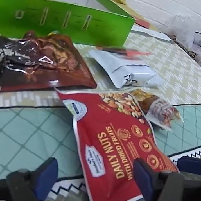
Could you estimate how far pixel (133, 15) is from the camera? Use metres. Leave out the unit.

0.721

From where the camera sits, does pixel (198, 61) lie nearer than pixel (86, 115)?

no

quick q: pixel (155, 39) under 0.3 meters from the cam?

no

